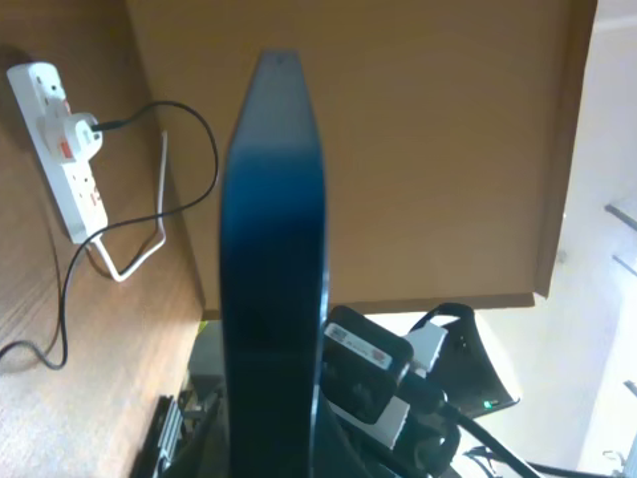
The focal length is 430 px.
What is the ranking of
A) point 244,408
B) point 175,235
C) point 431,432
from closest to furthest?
point 244,408 → point 431,432 → point 175,235

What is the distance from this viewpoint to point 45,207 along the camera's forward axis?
45.4cm

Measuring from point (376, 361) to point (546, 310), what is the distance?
306.2 cm

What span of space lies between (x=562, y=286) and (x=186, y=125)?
8.802 feet

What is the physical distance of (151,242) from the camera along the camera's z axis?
747mm

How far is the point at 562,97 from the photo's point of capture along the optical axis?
81.2 centimetres

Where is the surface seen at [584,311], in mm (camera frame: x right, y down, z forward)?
(1682, 460, 2870)

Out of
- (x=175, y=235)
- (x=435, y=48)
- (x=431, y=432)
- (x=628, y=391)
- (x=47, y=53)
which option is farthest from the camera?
(x=628, y=391)

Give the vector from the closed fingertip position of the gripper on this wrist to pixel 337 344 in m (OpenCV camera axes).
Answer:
(0.017, 0.013, 0.100)

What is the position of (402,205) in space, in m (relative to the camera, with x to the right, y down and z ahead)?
(0.173, -0.070, 0.918)

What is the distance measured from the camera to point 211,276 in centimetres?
104.2

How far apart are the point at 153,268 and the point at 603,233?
8.932 ft

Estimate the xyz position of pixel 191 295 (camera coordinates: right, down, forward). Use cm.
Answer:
(-28.5, 12.6, 94.6)

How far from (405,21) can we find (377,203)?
1.122 feet

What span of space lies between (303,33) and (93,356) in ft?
2.06

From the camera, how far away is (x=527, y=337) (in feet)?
9.71

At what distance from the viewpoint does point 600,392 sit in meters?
3.10

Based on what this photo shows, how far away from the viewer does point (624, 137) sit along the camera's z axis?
240.1cm

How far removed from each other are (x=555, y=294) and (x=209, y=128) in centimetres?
266.9

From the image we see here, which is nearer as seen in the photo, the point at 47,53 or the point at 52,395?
the point at 52,395

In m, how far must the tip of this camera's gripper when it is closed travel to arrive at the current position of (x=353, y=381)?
0.11

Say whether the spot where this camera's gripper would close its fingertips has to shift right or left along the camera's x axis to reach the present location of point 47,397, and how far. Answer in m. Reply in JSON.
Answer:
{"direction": "left", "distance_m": 0.276}

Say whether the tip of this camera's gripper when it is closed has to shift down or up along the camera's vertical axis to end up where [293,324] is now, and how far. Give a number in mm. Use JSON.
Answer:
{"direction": "up", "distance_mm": 23}

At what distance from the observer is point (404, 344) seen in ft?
0.66

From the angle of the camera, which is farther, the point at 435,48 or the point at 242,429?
the point at 435,48

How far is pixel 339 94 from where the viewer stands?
816 millimetres
